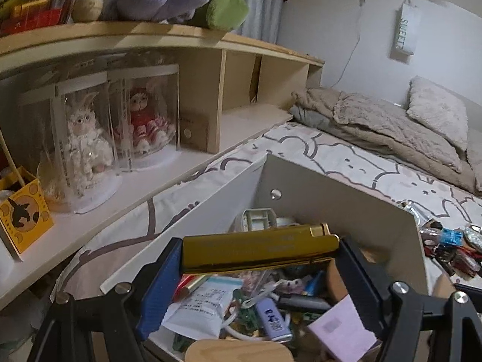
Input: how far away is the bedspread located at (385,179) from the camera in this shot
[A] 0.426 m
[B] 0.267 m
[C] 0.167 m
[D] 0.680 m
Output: D
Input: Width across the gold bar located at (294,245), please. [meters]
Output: 0.019 m
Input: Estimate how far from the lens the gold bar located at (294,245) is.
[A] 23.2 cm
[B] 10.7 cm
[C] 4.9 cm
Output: B
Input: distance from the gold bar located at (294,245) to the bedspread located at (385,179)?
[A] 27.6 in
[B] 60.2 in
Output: A
